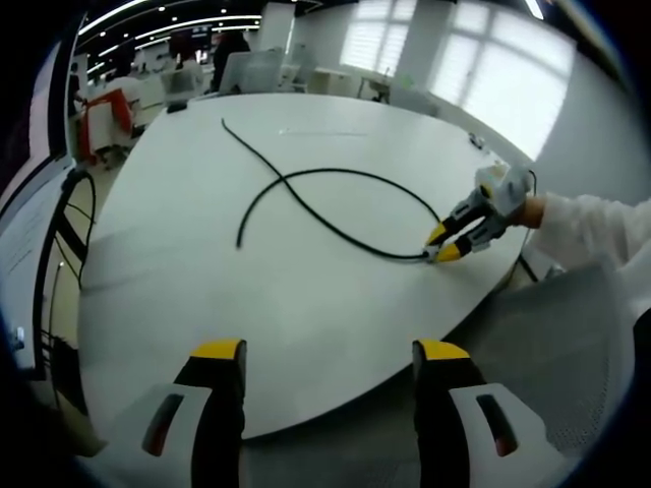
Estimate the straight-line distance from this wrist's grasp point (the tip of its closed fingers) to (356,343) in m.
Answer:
0.11

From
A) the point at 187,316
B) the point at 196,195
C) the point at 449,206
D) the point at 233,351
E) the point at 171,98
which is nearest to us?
the point at 233,351

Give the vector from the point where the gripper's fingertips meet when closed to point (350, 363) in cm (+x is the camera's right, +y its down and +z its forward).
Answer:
(1.9, 6.3, 8.1)

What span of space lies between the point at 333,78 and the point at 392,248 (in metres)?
3.32

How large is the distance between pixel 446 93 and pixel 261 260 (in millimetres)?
2874

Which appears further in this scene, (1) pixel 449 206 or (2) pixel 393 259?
(1) pixel 449 206

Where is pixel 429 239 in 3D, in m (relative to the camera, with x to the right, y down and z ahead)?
(0.164, -0.009, 0.320)

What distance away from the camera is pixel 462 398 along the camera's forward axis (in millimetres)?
51

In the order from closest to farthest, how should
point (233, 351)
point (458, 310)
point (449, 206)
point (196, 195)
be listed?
point (233, 351) < point (458, 310) < point (196, 195) < point (449, 206)

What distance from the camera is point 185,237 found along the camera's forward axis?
25.1 centimetres

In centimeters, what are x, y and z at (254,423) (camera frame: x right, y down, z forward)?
(-6.7, 16.3, 13.8)

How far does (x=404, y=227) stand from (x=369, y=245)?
0.292 feet

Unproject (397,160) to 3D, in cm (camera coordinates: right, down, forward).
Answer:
(19.1, -23.6, 54.2)

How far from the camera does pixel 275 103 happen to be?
0.74m

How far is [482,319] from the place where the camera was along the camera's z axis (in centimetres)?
25.4

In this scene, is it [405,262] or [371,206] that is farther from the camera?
[371,206]

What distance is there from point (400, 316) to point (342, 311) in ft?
0.24

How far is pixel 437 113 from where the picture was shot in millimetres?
2069

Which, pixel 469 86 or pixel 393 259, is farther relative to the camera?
pixel 469 86

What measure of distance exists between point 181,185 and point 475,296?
54.3cm

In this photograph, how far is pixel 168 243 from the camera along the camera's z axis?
237 mm

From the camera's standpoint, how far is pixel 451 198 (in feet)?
1.55

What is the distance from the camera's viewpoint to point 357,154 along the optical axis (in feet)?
1.66

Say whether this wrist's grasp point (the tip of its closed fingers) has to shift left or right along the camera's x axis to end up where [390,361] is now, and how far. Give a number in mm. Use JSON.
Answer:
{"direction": "right", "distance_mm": 64}

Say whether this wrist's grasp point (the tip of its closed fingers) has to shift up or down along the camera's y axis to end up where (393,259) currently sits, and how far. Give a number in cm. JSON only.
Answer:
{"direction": "up", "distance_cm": 3.8}

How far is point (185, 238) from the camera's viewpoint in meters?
0.25

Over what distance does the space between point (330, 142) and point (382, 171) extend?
0.17m
